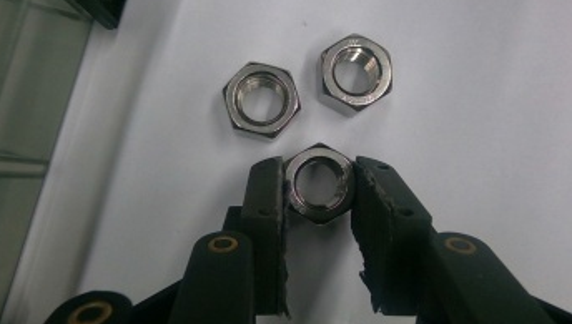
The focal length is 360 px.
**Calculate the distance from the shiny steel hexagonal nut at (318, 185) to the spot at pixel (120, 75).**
about 0.071 m

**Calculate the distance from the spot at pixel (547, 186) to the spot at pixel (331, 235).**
about 0.076 m

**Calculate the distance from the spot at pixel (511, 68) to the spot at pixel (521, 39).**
about 0.011 m

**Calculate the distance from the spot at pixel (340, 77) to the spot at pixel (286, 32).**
about 0.023 m

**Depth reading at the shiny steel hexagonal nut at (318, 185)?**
about 0.104 m

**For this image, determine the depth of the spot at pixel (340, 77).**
about 0.118 m

